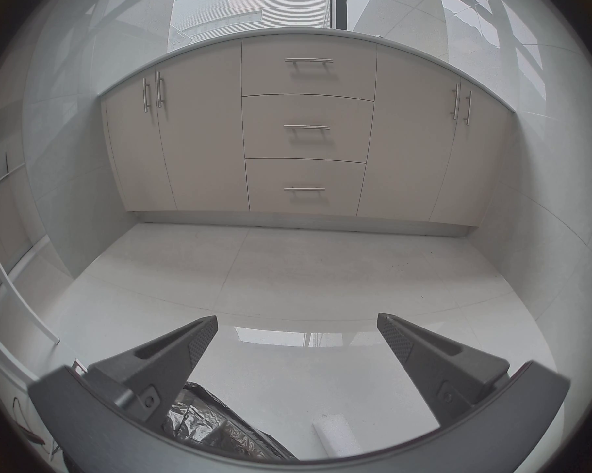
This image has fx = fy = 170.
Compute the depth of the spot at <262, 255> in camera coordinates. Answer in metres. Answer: 0.638
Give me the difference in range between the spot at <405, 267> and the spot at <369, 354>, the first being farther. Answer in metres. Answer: 0.251
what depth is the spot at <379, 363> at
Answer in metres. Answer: 0.318
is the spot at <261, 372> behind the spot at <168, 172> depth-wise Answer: no
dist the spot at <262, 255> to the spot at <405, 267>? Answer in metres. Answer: 0.561
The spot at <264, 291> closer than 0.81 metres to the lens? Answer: yes
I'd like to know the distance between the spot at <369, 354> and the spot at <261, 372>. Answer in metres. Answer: 0.253
